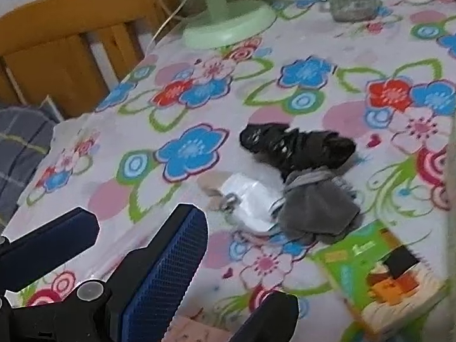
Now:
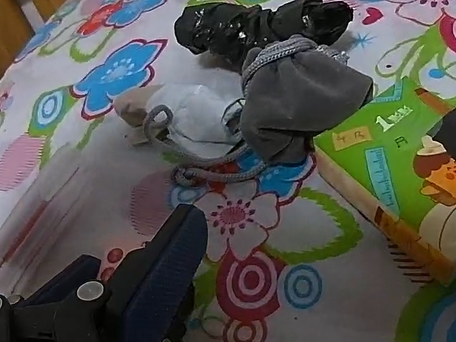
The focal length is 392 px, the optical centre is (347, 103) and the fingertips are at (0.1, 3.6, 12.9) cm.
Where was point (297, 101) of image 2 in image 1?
[312, 215]
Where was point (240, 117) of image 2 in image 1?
[279, 211]
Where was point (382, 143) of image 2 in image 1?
[352, 262]
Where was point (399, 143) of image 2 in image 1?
[362, 263]
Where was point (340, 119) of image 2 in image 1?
[334, 234]
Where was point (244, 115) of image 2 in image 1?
[281, 211]
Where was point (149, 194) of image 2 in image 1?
[216, 246]
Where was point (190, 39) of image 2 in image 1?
[249, 147]
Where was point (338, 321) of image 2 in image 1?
[312, 327]
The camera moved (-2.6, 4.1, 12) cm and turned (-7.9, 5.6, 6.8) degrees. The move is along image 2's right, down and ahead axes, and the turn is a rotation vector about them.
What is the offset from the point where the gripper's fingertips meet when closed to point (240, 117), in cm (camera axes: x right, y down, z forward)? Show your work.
Match in image 1: (279, 211)
Lens distortion: too large to triangulate
Depth ≈ 16.5 cm
Right of the camera = (x - centre x) × depth / focal length = (240 - 347) × 16.5 / 392 = -4.5 cm
Down from the camera = (y - centre y) × depth / focal length = (117 - 103) × 16.5 / 392 = 0.6 cm
Offset = (right, down, depth) - fingertips = (-4.5, 0.6, 16.5) - (0.1, 3.6, 12.9) = (-4.6, -3.0, 3.6) cm
Is that point where the fingertips would close? no
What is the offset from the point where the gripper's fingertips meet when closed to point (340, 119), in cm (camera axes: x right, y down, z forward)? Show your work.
Match in image 1: (334, 234)
Lens distortion: too large to triangulate
Depth ≈ 15.6 cm
Right of the camera = (x - centre x) × depth / focal length = (340 - 347) × 15.6 / 392 = -0.3 cm
Down from the camera = (y - centre y) × depth / focal length = (119 - 103) × 15.6 / 392 = 0.6 cm
Offset = (right, down, depth) - fingertips = (-0.3, 0.6, 15.6) - (0.1, 3.6, 12.9) = (-0.4, -3.0, 2.7) cm
Is that point where the fingertips would close? no
